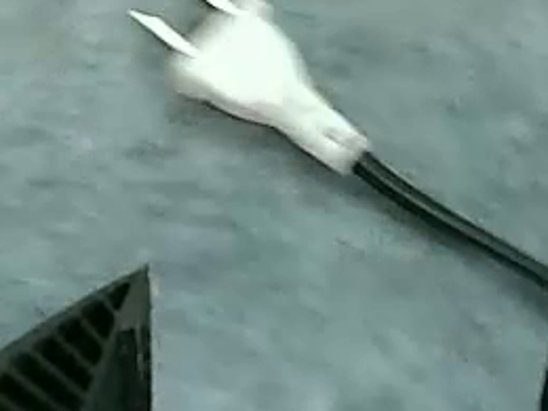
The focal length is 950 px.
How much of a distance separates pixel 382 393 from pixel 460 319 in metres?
0.021

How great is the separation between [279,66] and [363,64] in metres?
0.021

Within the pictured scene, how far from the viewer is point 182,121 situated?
19.9 cm

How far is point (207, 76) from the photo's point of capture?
0.191 meters

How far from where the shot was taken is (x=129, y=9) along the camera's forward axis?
208 millimetres

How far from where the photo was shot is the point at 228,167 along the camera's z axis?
196mm

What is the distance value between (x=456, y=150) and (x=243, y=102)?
0.145 ft

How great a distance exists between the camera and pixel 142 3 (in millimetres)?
208

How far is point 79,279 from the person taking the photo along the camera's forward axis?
0.190 metres

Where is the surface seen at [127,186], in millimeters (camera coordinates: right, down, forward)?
(-30, -4, 196)

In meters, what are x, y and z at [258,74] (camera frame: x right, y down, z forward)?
(-0.003, -0.026, 0.191)

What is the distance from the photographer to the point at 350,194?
0.194m

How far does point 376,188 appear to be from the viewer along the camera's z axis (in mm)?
192
